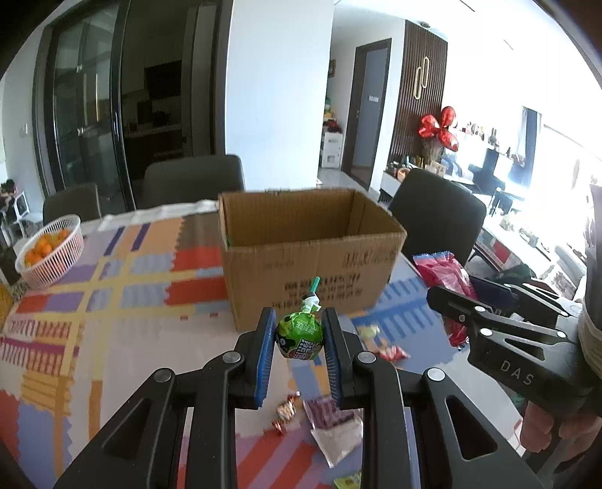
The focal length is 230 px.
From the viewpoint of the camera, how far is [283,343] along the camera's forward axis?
10.3 cm

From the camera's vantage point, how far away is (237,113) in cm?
110.7

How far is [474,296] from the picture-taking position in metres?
0.146

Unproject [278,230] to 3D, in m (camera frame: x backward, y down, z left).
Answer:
(-0.388, -0.043, 0.032)

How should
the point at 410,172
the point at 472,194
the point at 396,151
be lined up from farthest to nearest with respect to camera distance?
the point at 396,151, the point at 410,172, the point at 472,194

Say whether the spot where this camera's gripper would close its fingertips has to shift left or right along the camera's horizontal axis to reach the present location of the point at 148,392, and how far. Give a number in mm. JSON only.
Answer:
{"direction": "left", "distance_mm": 46}

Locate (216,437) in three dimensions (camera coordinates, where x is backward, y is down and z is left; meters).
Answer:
(-0.041, 0.044, 0.020)

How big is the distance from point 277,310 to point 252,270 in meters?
0.081

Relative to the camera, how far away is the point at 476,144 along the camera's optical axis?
2.323 m

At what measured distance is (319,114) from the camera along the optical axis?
123.0cm

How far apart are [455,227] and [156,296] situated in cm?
83.9

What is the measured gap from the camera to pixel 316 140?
1.337 m

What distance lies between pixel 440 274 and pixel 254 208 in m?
0.281

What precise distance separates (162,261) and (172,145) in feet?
10.041

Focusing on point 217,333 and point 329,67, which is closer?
point 217,333

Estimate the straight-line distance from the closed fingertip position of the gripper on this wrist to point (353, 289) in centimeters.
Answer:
20.0

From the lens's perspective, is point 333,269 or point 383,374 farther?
point 333,269

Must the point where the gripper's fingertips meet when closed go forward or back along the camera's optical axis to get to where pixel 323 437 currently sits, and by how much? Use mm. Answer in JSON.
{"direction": "forward", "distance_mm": 60}

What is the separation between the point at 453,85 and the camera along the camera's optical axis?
1743mm

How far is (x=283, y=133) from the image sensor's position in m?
1.257

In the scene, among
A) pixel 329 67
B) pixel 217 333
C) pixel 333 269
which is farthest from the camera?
pixel 329 67

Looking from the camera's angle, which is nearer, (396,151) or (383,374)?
(383,374)

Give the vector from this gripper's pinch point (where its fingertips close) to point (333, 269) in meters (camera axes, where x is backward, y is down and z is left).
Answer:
(-0.145, -0.019, -0.043)

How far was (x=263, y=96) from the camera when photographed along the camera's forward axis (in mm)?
1083

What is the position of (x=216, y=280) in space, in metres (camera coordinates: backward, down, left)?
(-0.394, 0.043, 0.146)

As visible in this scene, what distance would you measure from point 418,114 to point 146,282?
110.99 inches

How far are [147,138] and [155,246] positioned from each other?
122.65 inches
